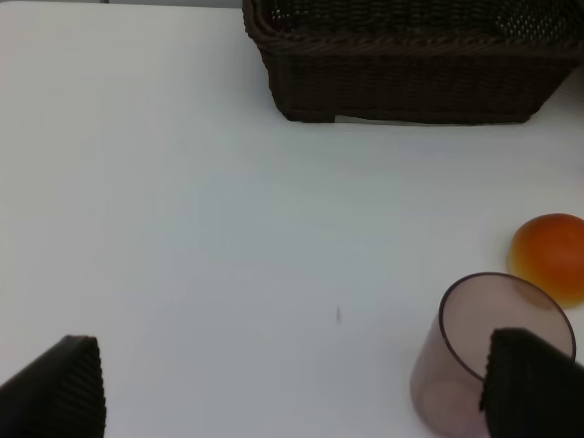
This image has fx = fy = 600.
Input: Are both of these false from the camera's view: 'the translucent cup is left of the gripper' and 'the gripper is right of the translucent cup'?
Output: Yes.
Input: Which way should the translucent cup be pushed to move it toward the nearest side edge of the photo, left or right?
Output: Right.
